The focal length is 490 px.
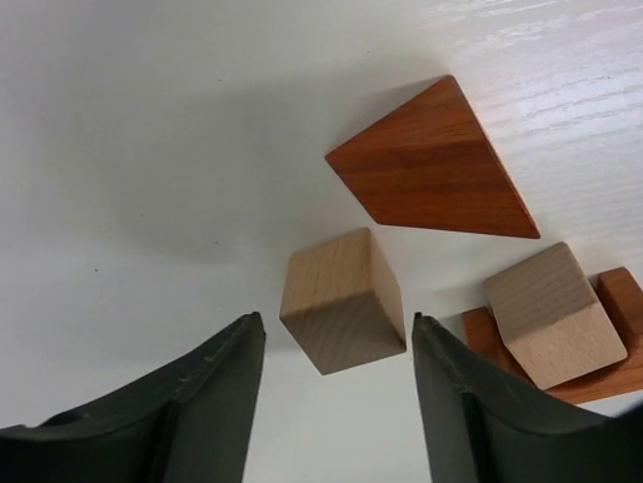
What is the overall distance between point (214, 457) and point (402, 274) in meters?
0.094

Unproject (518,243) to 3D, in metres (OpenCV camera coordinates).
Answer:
(0.065, 0.001, 0.158)

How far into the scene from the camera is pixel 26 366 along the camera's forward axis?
207mm

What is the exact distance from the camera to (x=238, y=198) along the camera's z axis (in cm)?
15.4

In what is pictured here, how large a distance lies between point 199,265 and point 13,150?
0.206ft

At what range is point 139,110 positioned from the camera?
0.139 meters

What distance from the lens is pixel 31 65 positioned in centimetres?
13.4

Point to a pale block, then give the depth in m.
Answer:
(551,315), 0.141 m

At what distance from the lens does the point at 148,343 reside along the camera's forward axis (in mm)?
195

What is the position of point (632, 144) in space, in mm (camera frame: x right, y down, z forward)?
(89, -28, 135)

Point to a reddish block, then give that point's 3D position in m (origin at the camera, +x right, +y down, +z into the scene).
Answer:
(638, 343), at (0.098, 0.031, 0.142)

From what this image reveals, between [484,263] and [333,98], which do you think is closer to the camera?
[333,98]

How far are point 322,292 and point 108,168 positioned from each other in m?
0.073

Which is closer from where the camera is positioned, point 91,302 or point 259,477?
point 91,302

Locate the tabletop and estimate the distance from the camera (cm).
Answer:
[103, 149], 14.7 cm

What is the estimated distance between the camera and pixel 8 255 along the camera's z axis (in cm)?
17.3

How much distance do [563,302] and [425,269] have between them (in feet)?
0.149

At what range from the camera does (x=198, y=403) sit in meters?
0.086

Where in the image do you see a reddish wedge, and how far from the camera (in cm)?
(434, 168), 11.3 cm

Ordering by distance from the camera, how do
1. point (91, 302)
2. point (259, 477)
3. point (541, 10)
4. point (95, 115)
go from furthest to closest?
1. point (259, 477)
2. point (91, 302)
3. point (95, 115)
4. point (541, 10)

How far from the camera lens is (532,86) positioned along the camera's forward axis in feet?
0.420

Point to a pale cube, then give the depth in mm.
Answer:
(343, 298), 136 mm
